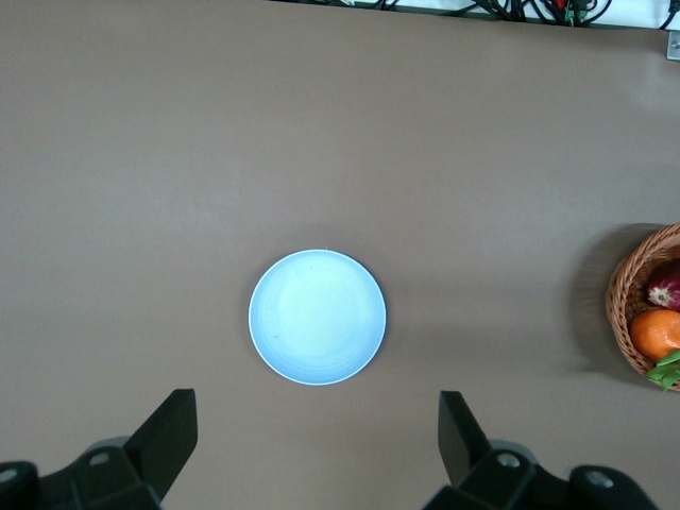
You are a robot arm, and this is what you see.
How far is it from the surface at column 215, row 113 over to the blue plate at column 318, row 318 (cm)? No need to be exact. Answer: 34
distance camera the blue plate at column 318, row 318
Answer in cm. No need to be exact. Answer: 61
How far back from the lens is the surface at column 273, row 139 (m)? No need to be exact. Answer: 0.61
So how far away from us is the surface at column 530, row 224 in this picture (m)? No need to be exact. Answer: 0.63
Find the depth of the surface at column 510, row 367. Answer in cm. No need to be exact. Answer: 63
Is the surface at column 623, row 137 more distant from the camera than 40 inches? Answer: no
